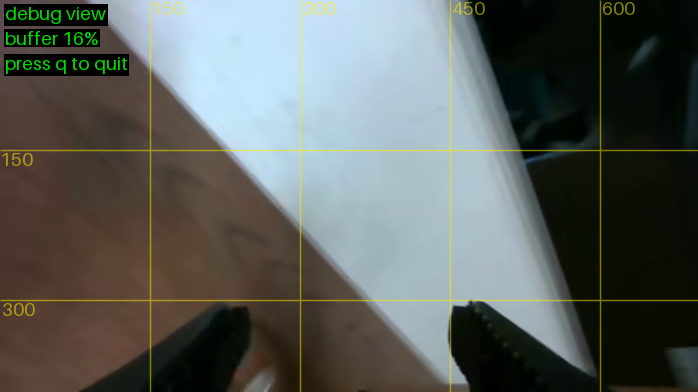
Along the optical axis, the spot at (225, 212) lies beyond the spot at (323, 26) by thirteen centimetres.
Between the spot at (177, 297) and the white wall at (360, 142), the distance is thirty centimetres.
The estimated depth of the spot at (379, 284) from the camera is seventy-four centimetres.
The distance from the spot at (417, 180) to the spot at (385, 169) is five centimetres.
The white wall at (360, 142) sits forty-nine centimetres from the camera.
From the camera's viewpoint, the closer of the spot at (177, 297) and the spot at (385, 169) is the spot at (177, 297).
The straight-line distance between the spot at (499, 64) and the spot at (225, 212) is forty-two centimetres.
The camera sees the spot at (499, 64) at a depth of forty-five centimetres.
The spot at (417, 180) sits fifty-two centimetres from the camera.
